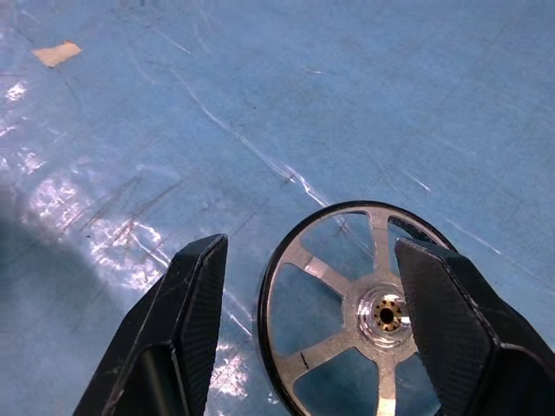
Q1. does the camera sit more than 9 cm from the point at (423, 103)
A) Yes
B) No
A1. A) Yes

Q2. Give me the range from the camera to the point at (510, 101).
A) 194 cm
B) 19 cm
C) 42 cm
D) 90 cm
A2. B) 19 cm

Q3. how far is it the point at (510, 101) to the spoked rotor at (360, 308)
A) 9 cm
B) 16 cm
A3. B) 16 cm

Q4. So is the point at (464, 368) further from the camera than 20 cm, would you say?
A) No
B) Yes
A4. A) No

